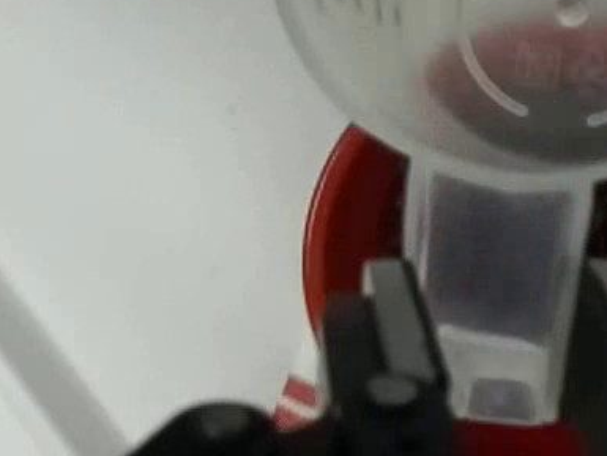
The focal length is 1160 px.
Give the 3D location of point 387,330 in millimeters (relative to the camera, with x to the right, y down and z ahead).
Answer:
(11, 13, 147)

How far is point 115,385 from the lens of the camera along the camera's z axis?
1.653ft

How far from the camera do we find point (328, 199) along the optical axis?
1.339 feet

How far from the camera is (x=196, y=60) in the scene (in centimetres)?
45.9

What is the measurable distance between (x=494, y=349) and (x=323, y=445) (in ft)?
0.18

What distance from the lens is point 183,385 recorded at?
49.7cm

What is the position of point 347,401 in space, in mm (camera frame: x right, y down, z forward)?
(5, 19, 129)

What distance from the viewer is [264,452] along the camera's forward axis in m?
0.12

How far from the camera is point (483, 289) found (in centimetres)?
17.4

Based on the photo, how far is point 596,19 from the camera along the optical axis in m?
0.18

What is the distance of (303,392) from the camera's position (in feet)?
1.56

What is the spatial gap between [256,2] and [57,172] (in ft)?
0.37

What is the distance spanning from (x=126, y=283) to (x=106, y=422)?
0.07m

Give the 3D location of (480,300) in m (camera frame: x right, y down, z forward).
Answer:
(0.026, 0.011, 0.174)

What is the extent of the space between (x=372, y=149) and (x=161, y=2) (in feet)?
0.36

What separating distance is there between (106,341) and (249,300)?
0.226ft

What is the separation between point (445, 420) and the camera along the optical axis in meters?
0.12
